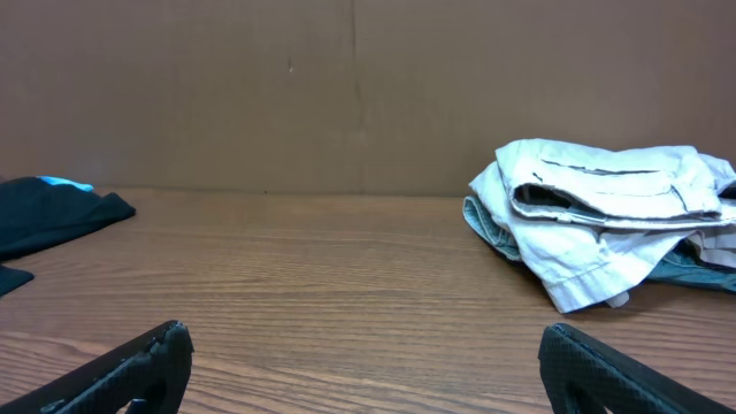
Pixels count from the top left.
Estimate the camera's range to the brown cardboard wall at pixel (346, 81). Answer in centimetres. 55.9 cm
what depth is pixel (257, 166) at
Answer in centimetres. 66.3 cm
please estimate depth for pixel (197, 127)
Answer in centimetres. 64.5 cm
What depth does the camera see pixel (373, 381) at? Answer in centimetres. 30.5 cm
